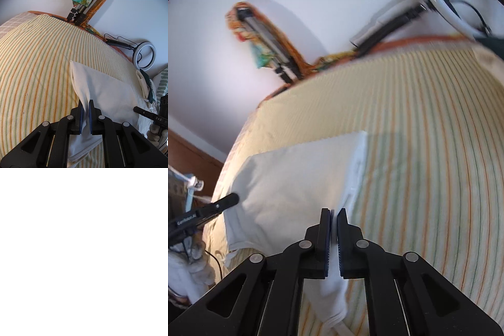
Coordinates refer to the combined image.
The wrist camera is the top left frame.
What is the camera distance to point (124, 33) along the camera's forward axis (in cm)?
36.1

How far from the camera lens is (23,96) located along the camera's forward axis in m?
0.097

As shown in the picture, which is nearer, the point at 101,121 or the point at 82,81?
the point at 101,121

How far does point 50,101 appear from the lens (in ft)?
0.390

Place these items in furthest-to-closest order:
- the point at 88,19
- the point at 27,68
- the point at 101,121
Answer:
the point at 88,19 > the point at 27,68 > the point at 101,121

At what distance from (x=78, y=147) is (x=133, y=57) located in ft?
1.862

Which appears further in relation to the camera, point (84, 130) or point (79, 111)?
point (84, 130)

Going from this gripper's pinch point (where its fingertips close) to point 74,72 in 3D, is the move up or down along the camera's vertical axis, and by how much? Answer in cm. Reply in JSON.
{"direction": "up", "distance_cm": 5.4}

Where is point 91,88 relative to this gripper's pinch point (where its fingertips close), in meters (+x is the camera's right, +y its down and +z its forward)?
(0.012, -0.022, 0.013)

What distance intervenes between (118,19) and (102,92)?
41.6 cm

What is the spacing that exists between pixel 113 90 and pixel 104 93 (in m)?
0.036

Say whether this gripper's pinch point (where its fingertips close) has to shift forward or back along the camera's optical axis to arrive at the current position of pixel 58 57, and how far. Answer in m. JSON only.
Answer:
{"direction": "forward", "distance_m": 0.032}

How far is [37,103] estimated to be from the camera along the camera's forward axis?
106 mm

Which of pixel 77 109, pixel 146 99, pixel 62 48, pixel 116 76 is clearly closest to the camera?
pixel 77 109

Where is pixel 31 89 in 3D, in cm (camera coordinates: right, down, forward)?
(-8.5, 0.9, 10.9)

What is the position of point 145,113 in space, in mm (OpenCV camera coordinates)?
(175, 86, 164)

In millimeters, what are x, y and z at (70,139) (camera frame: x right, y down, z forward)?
(-20, 81, 96)

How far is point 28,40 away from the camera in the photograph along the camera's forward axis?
0.137 metres

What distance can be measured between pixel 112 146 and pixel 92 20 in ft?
1.539

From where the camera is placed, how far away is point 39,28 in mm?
169

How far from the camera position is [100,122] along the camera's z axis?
2.71 inches

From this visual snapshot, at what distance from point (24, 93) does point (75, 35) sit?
0.240 meters

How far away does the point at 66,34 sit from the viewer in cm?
21.6

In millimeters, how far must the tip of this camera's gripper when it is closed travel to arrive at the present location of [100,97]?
35

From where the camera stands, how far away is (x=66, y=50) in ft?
0.611

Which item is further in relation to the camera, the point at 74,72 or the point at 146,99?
the point at 146,99

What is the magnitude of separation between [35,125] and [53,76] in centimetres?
9.3
